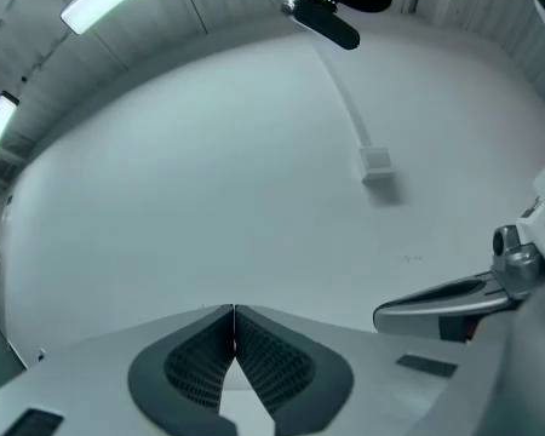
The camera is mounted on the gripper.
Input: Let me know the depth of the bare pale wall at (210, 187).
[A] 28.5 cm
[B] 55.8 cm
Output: B
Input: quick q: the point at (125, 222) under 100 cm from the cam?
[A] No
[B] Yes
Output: B
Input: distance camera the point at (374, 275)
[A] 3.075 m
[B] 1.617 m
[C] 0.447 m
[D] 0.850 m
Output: C
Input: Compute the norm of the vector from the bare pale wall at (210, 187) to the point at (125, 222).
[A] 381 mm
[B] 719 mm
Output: A
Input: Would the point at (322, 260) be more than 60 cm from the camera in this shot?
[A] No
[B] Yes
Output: A
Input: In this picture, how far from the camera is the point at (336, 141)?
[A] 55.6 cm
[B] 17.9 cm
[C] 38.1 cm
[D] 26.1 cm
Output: A
